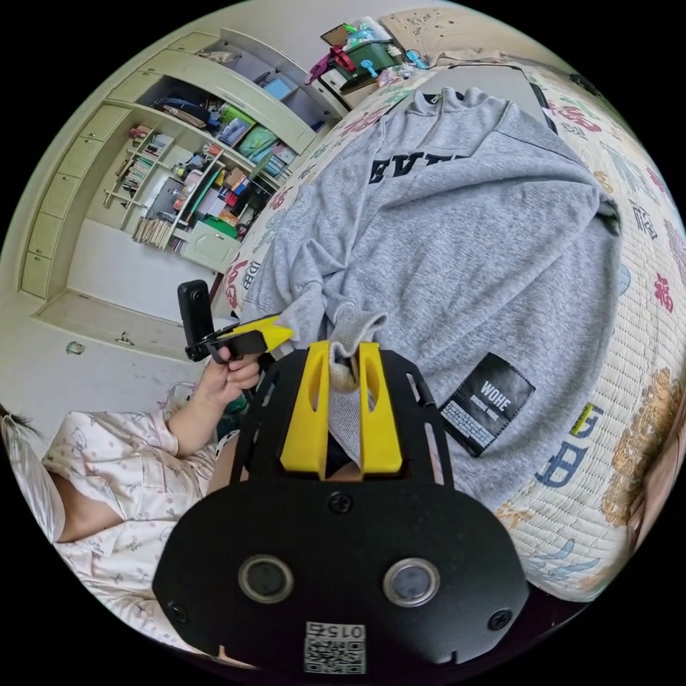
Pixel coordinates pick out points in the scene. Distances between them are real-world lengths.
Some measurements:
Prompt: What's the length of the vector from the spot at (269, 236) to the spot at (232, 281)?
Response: 0.225 m

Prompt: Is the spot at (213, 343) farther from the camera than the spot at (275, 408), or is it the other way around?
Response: the spot at (213, 343)

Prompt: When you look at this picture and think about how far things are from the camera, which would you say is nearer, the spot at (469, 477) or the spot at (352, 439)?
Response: the spot at (469, 477)

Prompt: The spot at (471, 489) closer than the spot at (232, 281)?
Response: yes

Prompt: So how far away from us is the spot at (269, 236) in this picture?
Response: 0.605 m

